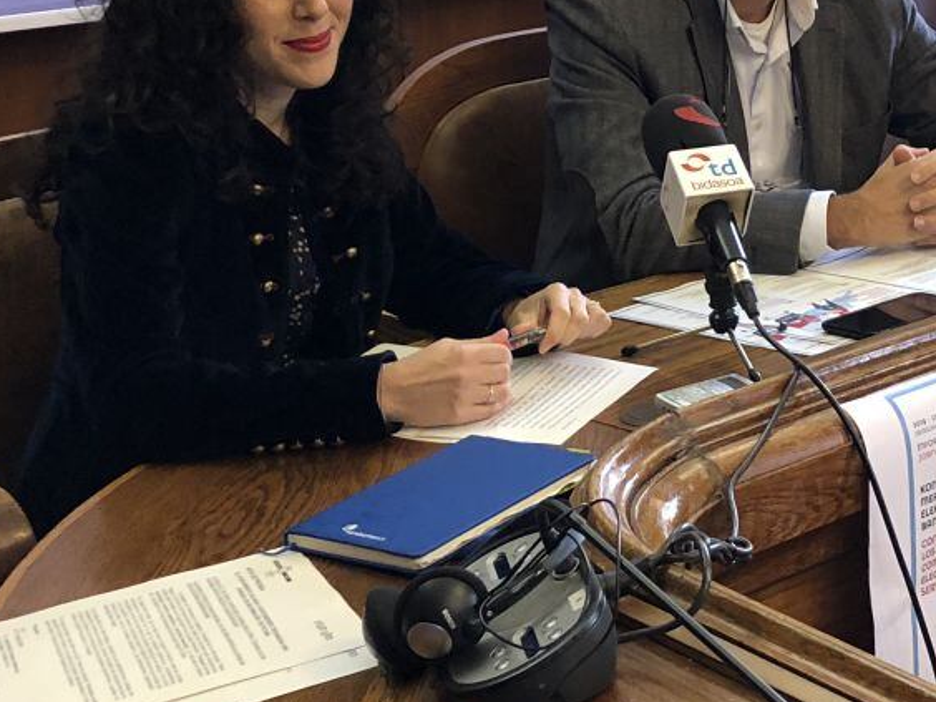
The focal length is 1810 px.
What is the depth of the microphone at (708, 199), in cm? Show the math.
Edge pixels: (666, 98), (737, 327)
Physical span parallel to the image plane ~ 17.1 cm
Span in pixels = sqrt((737 - 666)**2 + (327 - 98)**2) = 240 px
Depth = focal length * physical span / span in pixels = 1810 * 17.1 / 240 = 129.0 cm
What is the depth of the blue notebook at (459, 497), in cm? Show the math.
Edge pixels: (288, 543), (592, 458)
Physical span parallel to the image plane ~ 20.0 cm
Span in pixels = sqrt((592 - 288)**2 + (543 - 458)**2) = 316 px
Depth = focal length * physical span / span in pixels = 1810 * 20.0 / 316 = 114.6 cm
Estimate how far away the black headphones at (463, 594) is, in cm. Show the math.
Edge pixels: (365, 637), (564, 532)
Physical span parallel to the image plane ~ 11.6 cm
Span in pixels = sqrt((564 - 365)**2 + (637 - 532)**2) = 225 px
Depth = focal length * physical span / span in pixels = 1810 * 11.6 / 225 = 93.3 cm
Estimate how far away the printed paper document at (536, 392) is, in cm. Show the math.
Edge pixels: (396, 433), (654, 369)
Physical span parallel to the image plane ~ 20.4 cm
Span in pixels = sqrt((654 - 396)**2 + (433 - 369)**2) = 266 px
Depth = focal length * physical span / span in pixels = 1810 * 20.4 / 266 = 138.8 cm
